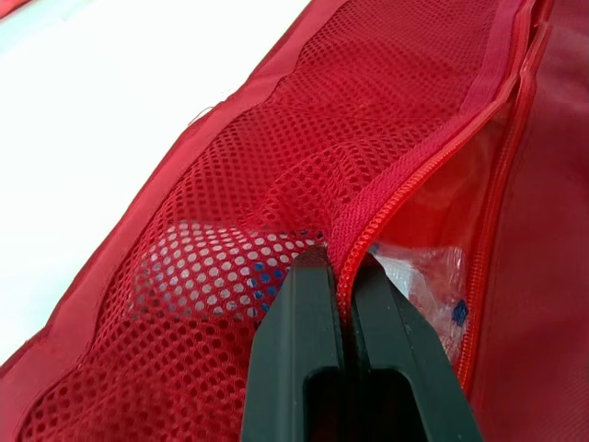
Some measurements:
nearer the camera? point (380, 273) or point (433, 135)
Tell me briefly.

point (380, 273)

Verify: point (169, 309) has smaller depth from the camera than point (282, 81). Return a boolean.

true

Camera-to-point (258, 151) range? Answer in a sentence.

The depth is 13.3 cm.

From the viewpoint of this shot, is point (297, 154) under 17 cm away? Return a boolean.

true

Point (169, 309) is how far from point (297, 154)? Tell me briefly.

Roughly 6.6 cm.

